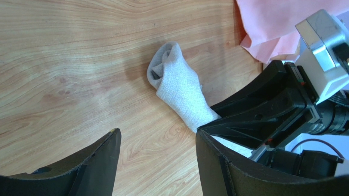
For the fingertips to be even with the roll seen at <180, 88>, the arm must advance 8 centimeters.
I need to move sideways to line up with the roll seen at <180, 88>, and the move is 2 centimeters right.
